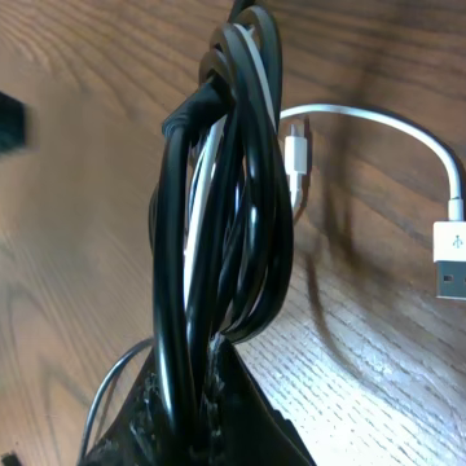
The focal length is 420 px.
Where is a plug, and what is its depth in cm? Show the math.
Pixel: (457, 234)
Edge pixels: (458, 221), (458, 298)
Size in the image = 298 - 221 = 77 px
True size ~ 2.6 cm
Depth = focal length * true size / size in the image = 420 * 2.6 / 77 = 14.2 cm
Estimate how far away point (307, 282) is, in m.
0.186
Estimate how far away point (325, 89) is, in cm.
19.1
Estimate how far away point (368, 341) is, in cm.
16.3
